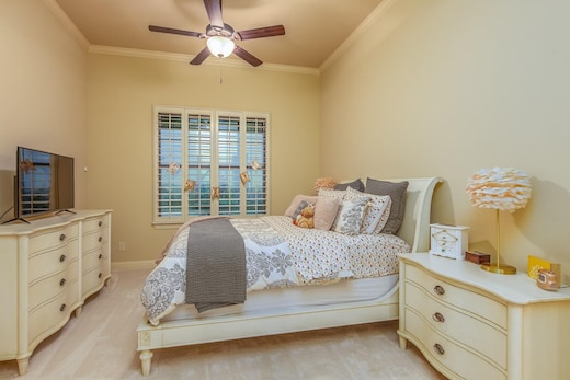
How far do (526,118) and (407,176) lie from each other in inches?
43.1

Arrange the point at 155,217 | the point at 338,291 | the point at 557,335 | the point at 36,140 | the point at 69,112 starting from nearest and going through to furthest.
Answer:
1. the point at 557,335
2. the point at 338,291
3. the point at 36,140
4. the point at 69,112
5. the point at 155,217

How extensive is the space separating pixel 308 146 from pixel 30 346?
4.06m

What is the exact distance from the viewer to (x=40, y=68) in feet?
8.74

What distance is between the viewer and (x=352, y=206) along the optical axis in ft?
8.05

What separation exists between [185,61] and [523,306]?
4.52 meters

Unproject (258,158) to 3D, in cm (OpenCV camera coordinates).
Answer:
(-45, -53, 453)

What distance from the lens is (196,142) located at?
4201 mm

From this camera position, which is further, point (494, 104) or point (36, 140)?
point (36, 140)

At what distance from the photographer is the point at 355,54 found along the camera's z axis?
3.65 m

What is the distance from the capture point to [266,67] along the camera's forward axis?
14.6 ft

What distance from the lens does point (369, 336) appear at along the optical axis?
2.27 m

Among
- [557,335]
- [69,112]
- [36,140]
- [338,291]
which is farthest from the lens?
[69,112]

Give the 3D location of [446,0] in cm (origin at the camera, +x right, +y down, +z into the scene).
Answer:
(132, -156, 234)

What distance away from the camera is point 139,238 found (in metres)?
3.98

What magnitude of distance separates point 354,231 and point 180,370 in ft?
5.32

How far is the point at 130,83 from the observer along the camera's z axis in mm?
3907

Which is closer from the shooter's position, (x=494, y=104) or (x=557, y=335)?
(x=557, y=335)

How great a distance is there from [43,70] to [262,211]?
3222 millimetres

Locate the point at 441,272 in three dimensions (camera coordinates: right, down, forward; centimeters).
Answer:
(92, 49, 171)

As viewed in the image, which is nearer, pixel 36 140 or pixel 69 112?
pixel 36 140

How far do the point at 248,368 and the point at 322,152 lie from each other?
3.48 meters

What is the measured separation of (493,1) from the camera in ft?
6.47
